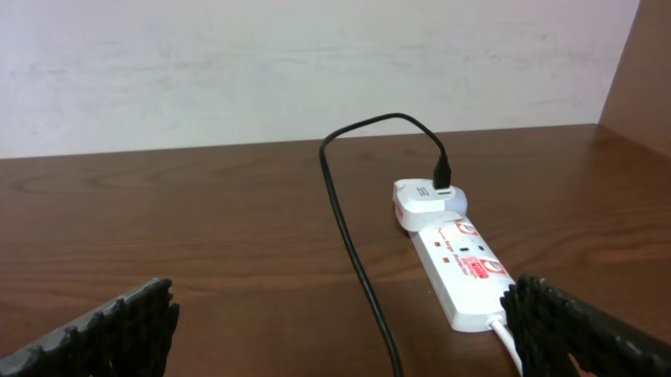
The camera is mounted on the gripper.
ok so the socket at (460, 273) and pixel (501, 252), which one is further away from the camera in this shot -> pixel (501, 252)
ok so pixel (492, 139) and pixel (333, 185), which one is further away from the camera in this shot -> pixel (492, 139)
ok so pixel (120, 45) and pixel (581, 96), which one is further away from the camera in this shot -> pixel (581, 96)
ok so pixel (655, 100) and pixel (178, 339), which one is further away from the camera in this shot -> pixel (655, 100)
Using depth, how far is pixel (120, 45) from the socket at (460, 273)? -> about 0.572m
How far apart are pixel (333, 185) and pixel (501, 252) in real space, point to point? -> about 0.224m
